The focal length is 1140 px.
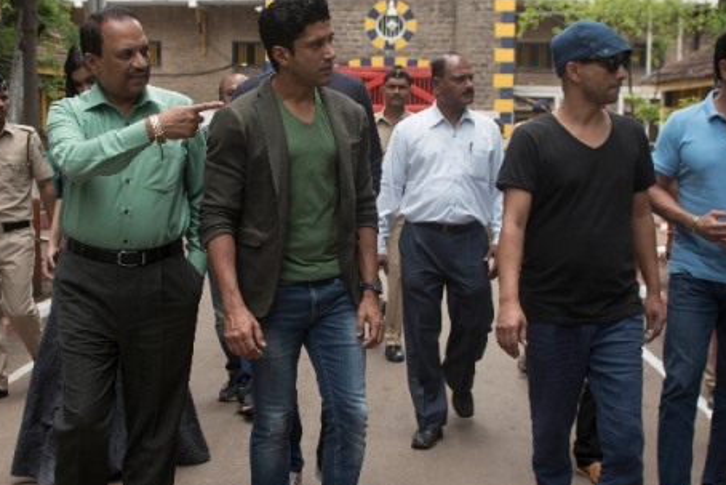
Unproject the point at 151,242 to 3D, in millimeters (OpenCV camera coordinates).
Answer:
(-750, 0, 3992)

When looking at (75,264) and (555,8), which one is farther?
(555,8)

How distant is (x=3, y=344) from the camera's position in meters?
7.22

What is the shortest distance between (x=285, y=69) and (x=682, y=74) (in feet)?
63.0

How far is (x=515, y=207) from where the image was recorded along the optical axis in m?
4.15

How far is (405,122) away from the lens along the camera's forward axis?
264 inches

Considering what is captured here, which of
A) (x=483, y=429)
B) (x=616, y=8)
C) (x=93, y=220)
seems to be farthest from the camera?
(x=616, y=8)

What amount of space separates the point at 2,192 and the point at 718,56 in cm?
444

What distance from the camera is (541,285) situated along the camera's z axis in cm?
420

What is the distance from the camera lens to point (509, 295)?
4054 mm

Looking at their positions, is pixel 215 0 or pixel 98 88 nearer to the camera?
pixel 98 88

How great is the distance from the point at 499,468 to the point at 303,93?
2.54m

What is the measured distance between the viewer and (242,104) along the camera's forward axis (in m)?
3.94

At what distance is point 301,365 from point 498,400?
1631 mm

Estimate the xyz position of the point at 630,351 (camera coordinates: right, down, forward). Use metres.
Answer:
(0.97, 0.39, 4.19)

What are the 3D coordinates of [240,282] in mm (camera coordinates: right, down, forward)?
(-430, 140, 3977)

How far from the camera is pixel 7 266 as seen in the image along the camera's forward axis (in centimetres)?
704

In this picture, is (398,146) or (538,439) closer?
(538,439)

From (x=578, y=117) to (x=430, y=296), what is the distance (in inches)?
88.1

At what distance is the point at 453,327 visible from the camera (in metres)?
6.50

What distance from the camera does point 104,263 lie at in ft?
13.0

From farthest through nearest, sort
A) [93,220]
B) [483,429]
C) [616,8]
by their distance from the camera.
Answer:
1. [616,8]
2. [483,429]
3. [93,220]

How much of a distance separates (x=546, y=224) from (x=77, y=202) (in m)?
1.69
